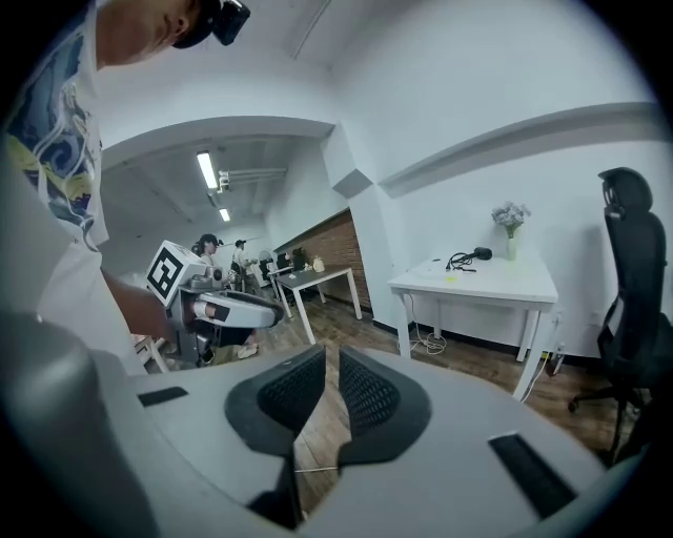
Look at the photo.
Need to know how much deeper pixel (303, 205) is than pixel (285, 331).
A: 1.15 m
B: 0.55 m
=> B
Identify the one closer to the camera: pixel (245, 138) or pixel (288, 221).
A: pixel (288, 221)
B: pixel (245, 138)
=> B
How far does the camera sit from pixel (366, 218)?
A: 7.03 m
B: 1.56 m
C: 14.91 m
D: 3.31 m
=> B
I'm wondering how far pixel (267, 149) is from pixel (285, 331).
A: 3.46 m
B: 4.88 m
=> A
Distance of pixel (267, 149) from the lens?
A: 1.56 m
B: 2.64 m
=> B
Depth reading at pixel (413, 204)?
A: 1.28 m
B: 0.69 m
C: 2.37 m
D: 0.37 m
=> A
